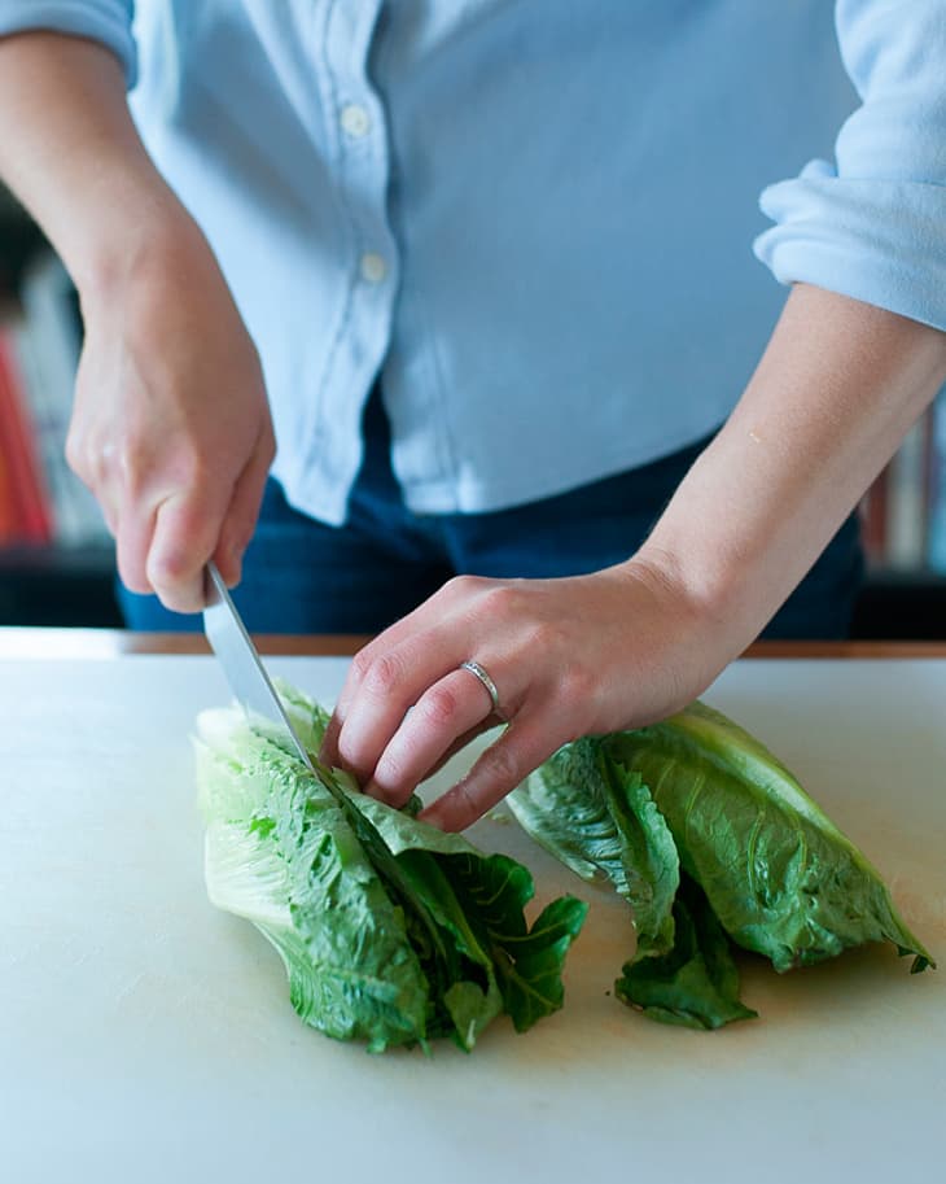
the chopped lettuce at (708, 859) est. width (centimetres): 10
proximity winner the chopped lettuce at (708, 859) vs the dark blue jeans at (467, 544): chopped lettuce
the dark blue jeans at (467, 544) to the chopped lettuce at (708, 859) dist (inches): 11
